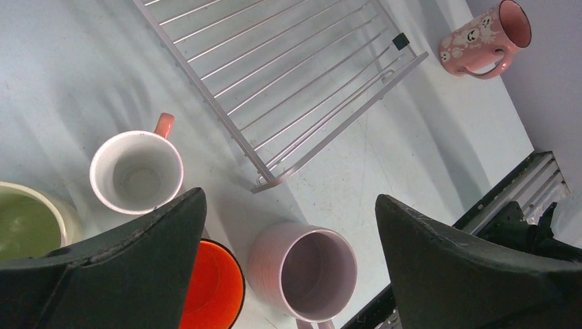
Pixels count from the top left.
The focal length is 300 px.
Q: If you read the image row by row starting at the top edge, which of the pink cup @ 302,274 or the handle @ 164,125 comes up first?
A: The handle
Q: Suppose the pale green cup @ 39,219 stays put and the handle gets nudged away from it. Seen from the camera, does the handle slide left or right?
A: Right
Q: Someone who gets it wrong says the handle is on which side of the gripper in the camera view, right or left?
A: Right
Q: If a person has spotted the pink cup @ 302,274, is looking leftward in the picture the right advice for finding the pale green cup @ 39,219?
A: Yes
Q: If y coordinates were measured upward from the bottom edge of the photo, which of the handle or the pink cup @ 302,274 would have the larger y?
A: The handle
